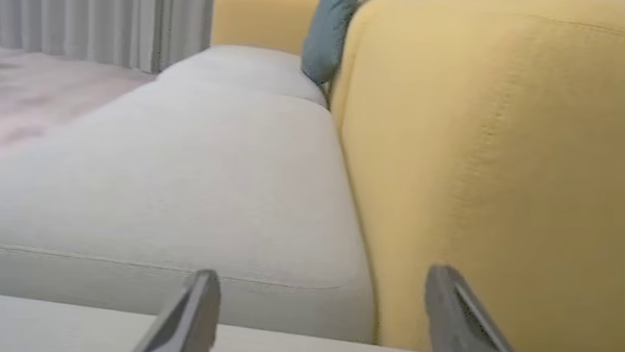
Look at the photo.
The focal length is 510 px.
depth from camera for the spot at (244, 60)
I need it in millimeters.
2027 millimeters
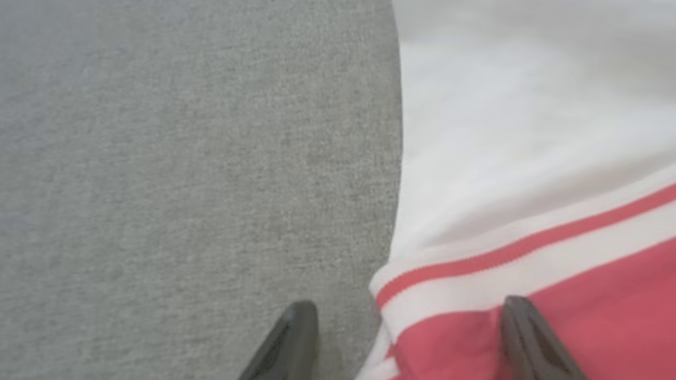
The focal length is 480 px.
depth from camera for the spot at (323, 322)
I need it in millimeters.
106 millimeters
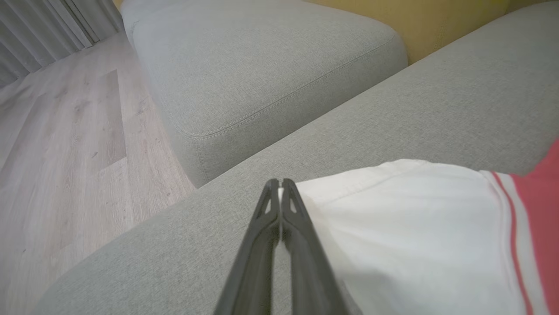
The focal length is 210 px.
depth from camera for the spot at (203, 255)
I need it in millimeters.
190 millimeters
